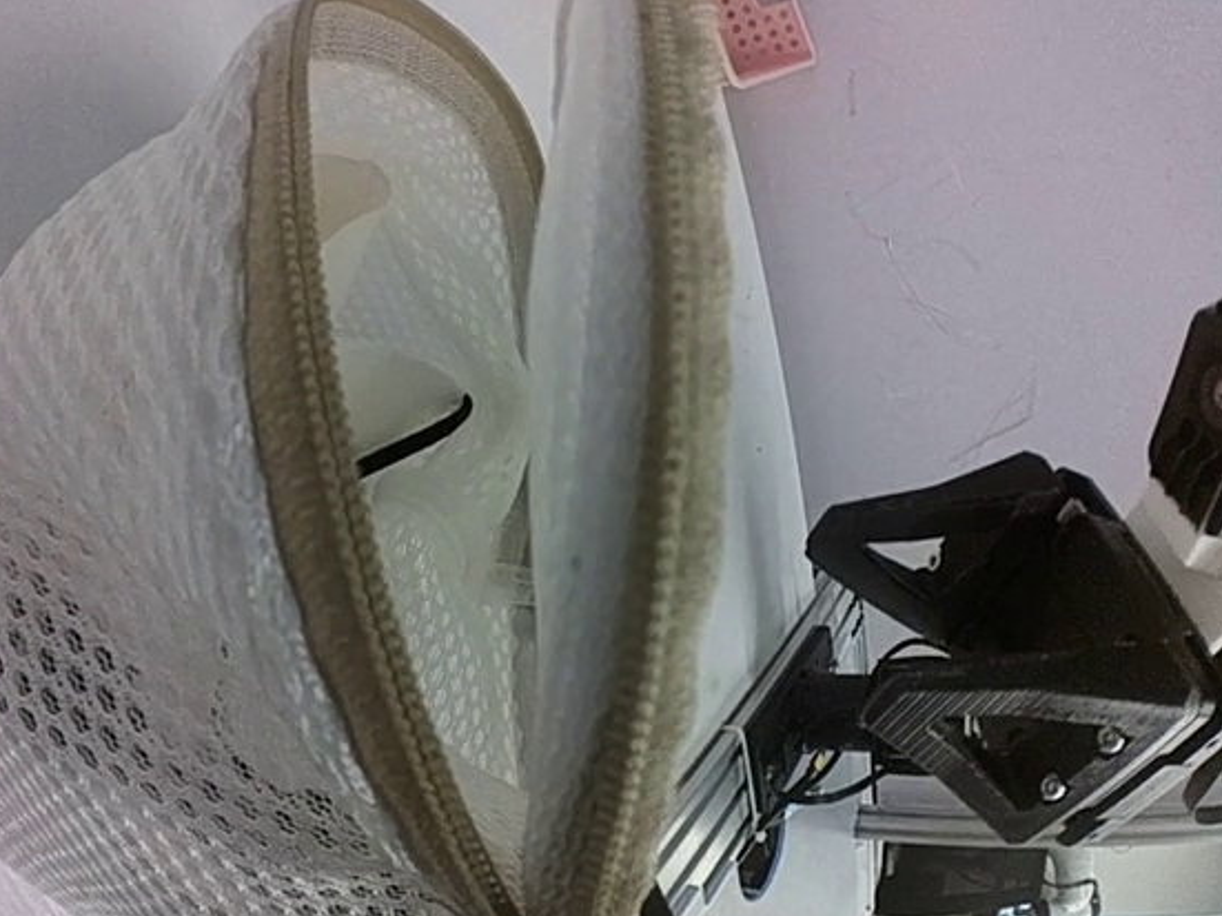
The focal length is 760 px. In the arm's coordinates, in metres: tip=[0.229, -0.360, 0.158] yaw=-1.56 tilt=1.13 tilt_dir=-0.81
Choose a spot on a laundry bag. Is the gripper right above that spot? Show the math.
Laundry bag: at (309, 560)
Going straight down, the gripper lands at: (113, 721)
Error right in the image ≈ -0.043 m, after correcting for the viewing angle (in raw pixels, the point is right of the landing spot)
Error up in the image ≈ 0.036 m
Image right, in the arm's axes = (cos(yaw), sin(yaw)) = (cos(-1.56), sin(-1.56)) = (0.011, -1.000)
Image up, in the arm's axes = (-sin(yaw), cos(yaw)) = (1.000, 0.011)
Move = error right × image right + error up × image up = -0.043 × (0.011, -1.000) + 0.036 × (1.000, 0.011) = (0.036, 0.043) m
Goal = tip + move = (0.229, -0.360) + (0.036, 0.043) = (0.265, -0.317) m
Length of the move = √(0.036² + 0.043²) = 0.056 m
Lined up (within 0.02 m)? 0.056 ≥ 0.02, so no
